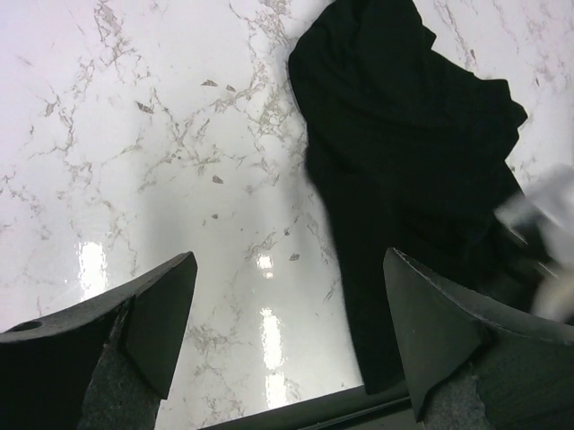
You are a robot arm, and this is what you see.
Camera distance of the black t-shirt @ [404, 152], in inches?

roughly 15.2 in

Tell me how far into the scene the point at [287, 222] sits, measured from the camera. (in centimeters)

roughly 34.6 cm

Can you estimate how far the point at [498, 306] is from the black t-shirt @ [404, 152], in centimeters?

roughly 32.0 cm

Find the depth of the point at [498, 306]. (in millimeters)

roughly 87 mm

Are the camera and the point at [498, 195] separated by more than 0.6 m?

no

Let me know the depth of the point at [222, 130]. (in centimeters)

roughly 32.9 cm

